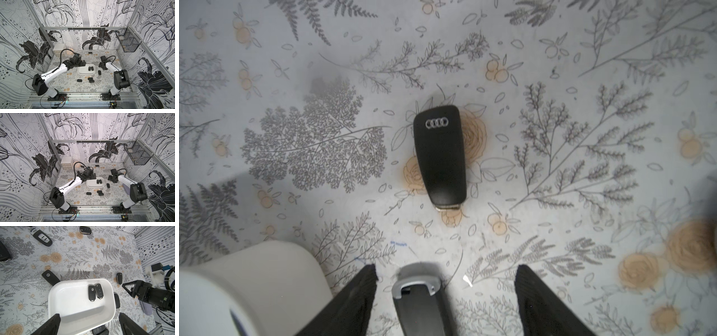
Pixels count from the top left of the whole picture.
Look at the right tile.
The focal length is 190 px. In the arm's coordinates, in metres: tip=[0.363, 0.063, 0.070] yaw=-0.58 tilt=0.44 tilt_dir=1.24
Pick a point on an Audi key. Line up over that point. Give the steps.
Audi key: at (439, 157)
Spot straight below the gripper: (454, 232)
Error right in the picture ≈ -0.010 m
Error up in the picture ≈ 0.057 m
Picture right, in the arm's axes = (cos(yaw), sin(yaw)) = (cos(-0.58), sin(-0.58)) = (0.836, -0.548)
Picture up, in the arm's axes = (-sin(yaw), cos(yaw)) = (0.548, 0.836)
Move = error right × picture right + error up × picture up = -0.010 × (0.836, -0.548) + 0.057 × (0.548, 0.836) = (0.023, 0.053) m
New position = tip + move = (0.363, 0.063) + (0.023, 0.053) = (0.386, 0.116) m
Length of the move = √(0.023² + 0.053²) = 0.058 m
Lined up already (within 0.02 m)? 0.058 ≥ 0.02, so no
